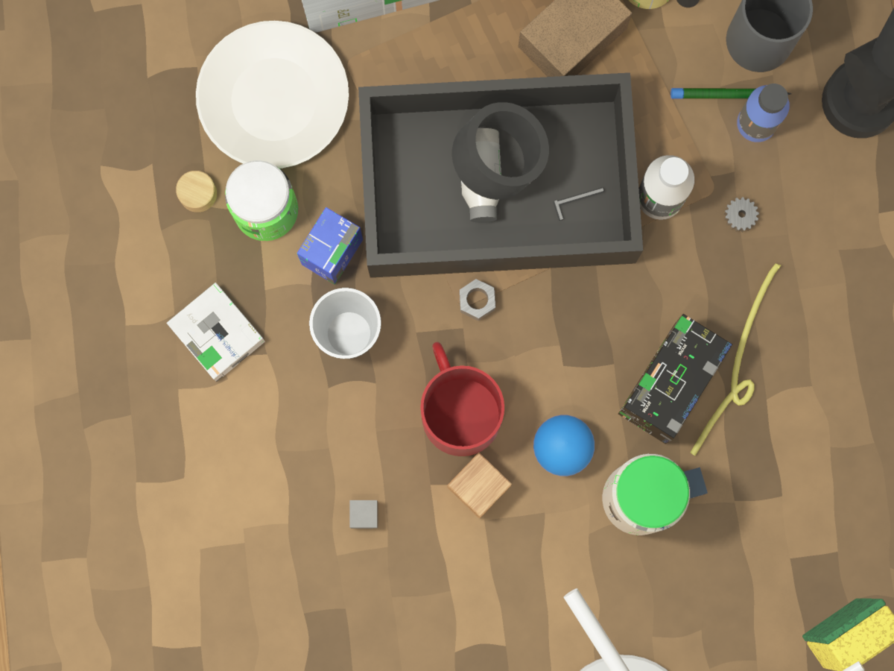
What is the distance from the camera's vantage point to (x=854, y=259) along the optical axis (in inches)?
76.86

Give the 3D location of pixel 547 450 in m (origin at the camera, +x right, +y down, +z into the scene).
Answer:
(0.109, 0.124, 1.861)

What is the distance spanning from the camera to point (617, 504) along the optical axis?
178.8cm

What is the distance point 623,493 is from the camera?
1.77 meters

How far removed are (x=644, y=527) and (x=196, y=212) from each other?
24.33 inches

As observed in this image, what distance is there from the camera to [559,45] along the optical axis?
1.93 meters

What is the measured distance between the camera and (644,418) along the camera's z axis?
1.85 meters

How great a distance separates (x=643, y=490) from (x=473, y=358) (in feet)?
0.89

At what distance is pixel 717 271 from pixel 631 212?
140 millimetres

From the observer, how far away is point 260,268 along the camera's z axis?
1.95 m

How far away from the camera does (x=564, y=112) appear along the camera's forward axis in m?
1.97

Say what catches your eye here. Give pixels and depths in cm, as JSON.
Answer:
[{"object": "sponge", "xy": [852, 634], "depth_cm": 137.7}, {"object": "box", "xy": [330, 245], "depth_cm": 188.4}]

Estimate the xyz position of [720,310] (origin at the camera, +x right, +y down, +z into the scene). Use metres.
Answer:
(0.307, -0.028, 1.944)

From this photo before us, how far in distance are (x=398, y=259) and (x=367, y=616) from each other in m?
0.39

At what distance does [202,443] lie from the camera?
1.92 metres
